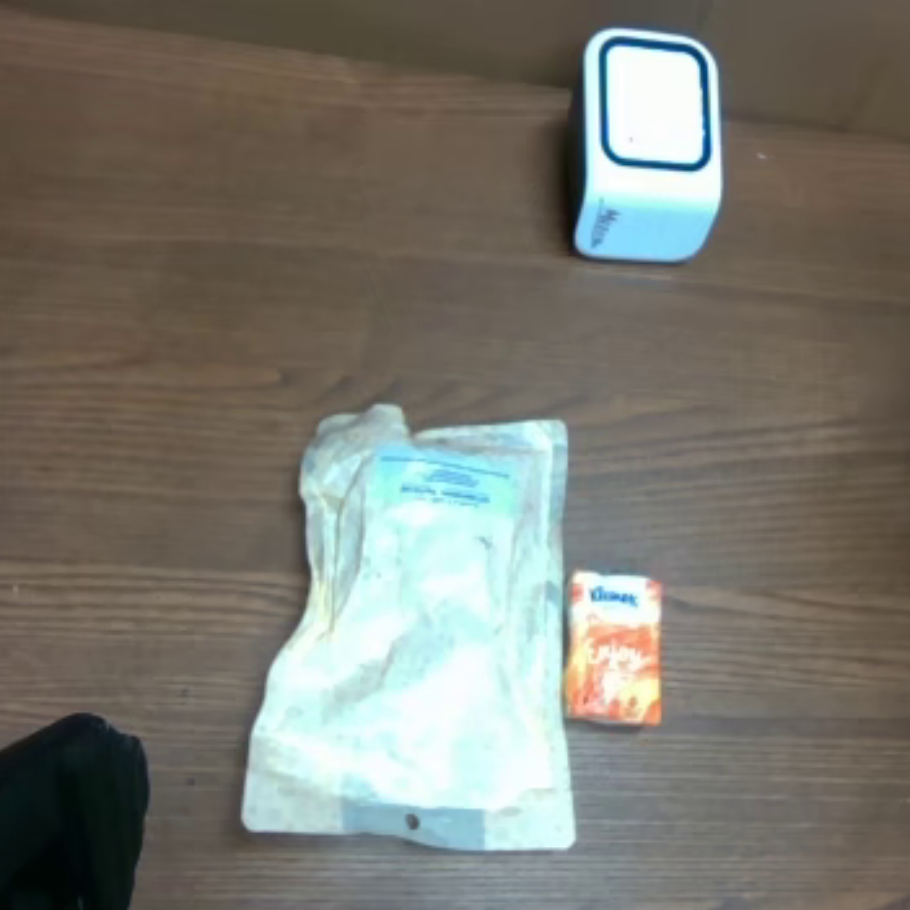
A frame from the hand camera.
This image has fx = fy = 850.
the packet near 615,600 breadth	4.8 centimeters
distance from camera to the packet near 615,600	44.4 centimeters
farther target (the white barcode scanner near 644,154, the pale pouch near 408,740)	The white barcode scanner
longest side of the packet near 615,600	7.4 centimeters
